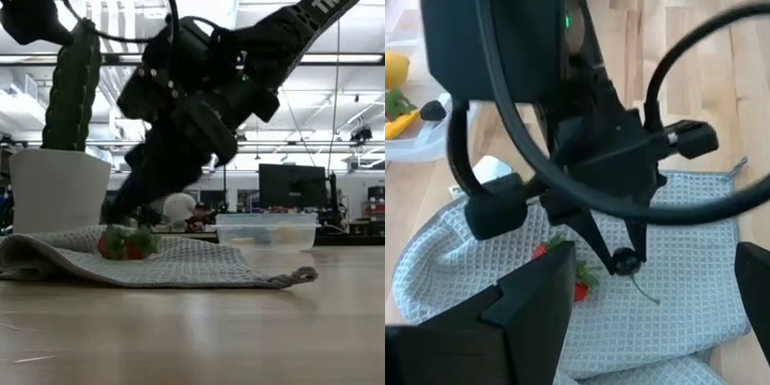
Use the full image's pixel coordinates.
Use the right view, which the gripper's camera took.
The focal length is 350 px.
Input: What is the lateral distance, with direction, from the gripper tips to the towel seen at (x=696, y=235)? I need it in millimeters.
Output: 61 to the right
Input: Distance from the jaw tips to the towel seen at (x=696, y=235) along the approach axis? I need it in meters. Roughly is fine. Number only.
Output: 0.22
